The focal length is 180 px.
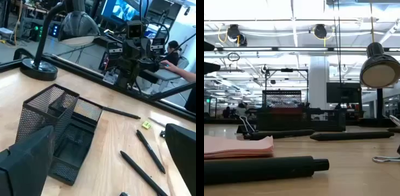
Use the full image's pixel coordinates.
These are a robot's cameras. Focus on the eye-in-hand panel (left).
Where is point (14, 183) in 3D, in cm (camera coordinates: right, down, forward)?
(-3.0, 3.1, 6.2)

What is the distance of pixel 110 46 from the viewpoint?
0.589m

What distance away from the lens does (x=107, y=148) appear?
14.71 inches

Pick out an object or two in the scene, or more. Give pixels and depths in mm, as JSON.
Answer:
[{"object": "table", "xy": [129, 133], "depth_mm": 464}]

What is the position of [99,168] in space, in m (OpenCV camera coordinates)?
(0.003, 0.126, 0.313)

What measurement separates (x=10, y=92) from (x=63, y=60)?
41.6 cm

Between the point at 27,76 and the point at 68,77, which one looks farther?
the point at 68,77

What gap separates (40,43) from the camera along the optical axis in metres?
0.596

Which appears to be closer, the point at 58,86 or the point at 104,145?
the point at 58,86

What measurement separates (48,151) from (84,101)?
33.4 centimetres

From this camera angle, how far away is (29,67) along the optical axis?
0.551m

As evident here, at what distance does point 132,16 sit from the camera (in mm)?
1482

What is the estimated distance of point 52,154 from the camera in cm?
9.9

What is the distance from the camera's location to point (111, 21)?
1.333 meters

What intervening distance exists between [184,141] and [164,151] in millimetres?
397

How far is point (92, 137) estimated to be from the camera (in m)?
0.341

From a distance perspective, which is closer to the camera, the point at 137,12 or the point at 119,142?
the point at 119,142

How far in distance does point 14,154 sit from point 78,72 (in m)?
0.696
